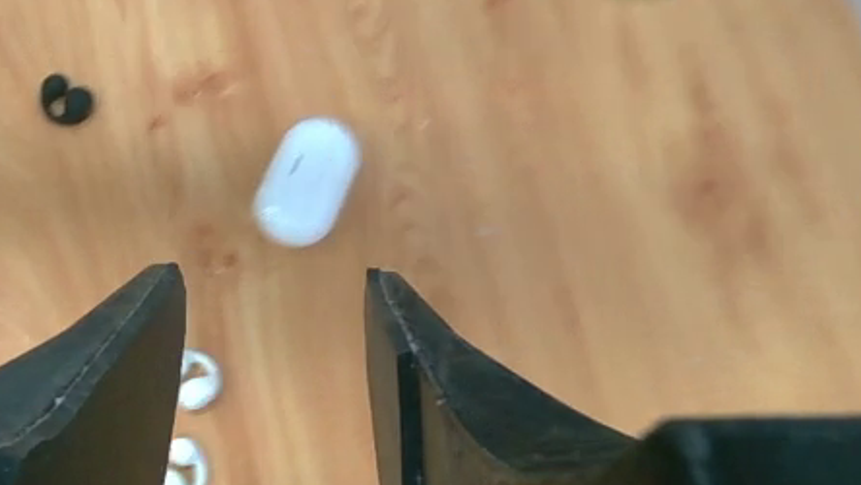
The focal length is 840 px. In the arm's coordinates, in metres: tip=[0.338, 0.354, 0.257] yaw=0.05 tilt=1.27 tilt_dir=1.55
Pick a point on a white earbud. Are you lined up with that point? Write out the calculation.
White earbud: at (192, 474)
Going straight down, the gripper lands at: (186, 428)
Error right in the image ~ 0.003 m
Error up in the image ~ -0.020 m
Image right, in the arm's axes = (cos(yaw), sin(yaw)) = (cos(0.05), sin(0.05)) = (0.999, 0.050)
Image up, in the arm's axes = (-sin(yaw), cos(yaw)) = (-0.050, 0.999)
Move = error right * image right + error up * image up = 0.003 * (0.999, 0.050) + (-0.020) * (-0.050, 0.999) = (0.004, -0.020) m
Goal = tip + move = (0.338, 0.354) + (0.004, -0.020) = (0.342, 0.334) m
Length of the move = sqrt(0.004**2 + (-0.020)**2) = 0.02040 m
Lined up (within 0.02 m)? 0.02040 >= 0.02, so no
